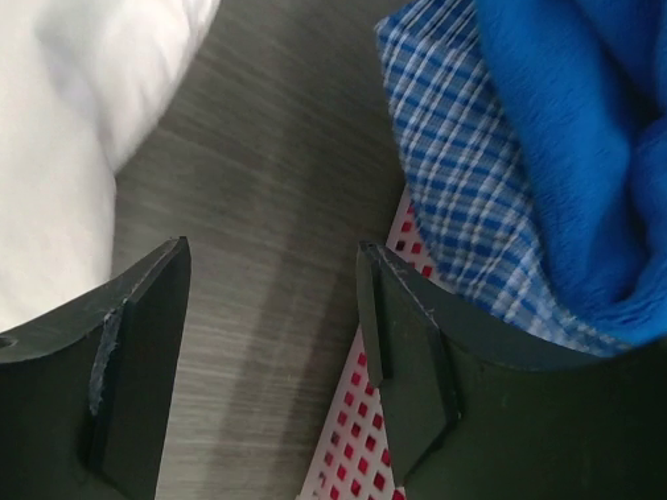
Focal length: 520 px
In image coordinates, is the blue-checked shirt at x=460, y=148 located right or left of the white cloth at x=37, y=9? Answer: right
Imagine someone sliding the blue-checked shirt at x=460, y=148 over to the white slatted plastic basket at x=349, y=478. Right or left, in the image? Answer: left
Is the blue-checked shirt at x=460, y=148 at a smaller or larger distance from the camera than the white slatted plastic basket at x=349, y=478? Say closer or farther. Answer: closer
